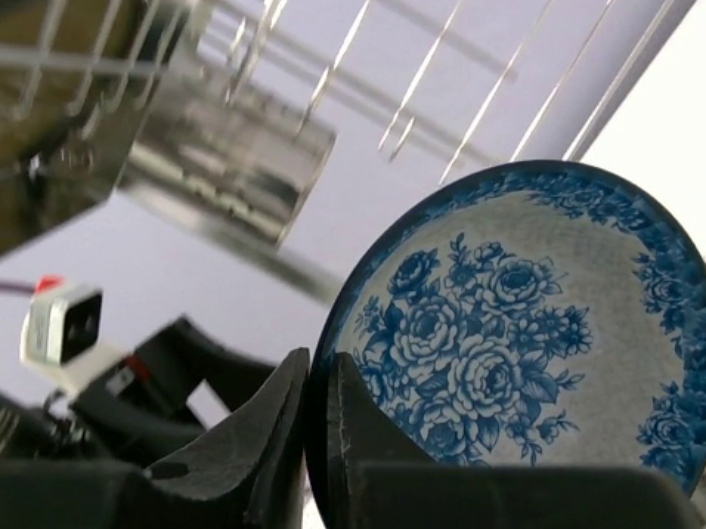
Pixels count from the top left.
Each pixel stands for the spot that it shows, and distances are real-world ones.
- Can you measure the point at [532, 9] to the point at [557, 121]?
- about 12.6 cm
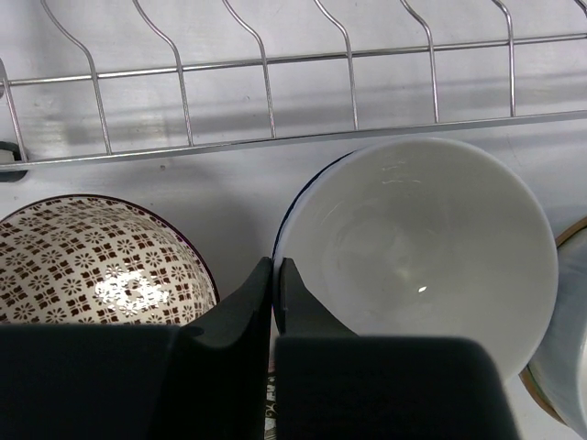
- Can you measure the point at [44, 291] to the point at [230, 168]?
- about 11.9 cm
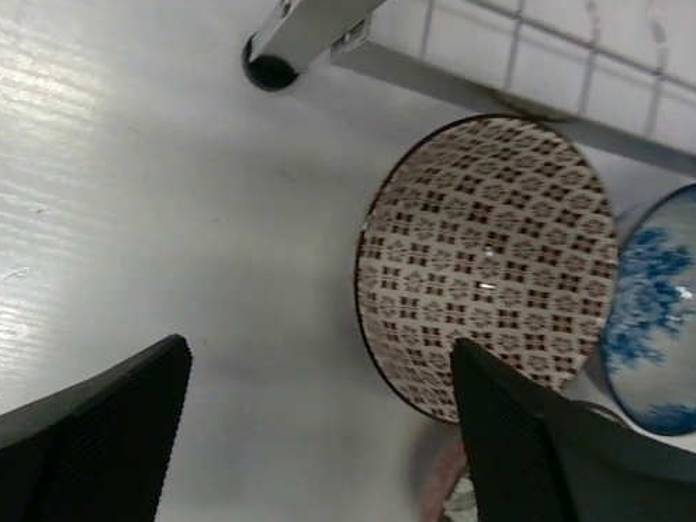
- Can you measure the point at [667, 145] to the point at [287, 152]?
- about 20.2 cm
